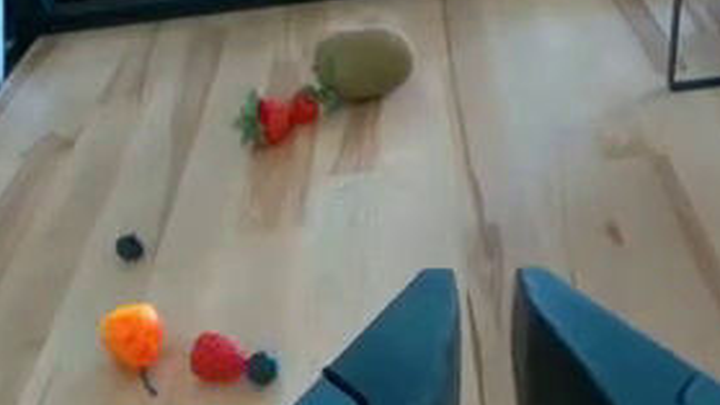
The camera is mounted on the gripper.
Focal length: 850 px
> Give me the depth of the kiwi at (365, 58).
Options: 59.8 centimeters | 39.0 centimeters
59.8 centimeters
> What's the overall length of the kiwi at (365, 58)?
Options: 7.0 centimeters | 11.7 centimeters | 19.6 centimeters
7.0 centimeters
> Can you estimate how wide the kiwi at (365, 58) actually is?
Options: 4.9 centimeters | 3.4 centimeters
4.9 centimeters
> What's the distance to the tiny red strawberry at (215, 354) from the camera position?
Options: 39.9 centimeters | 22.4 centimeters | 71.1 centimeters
39.9 centimeters
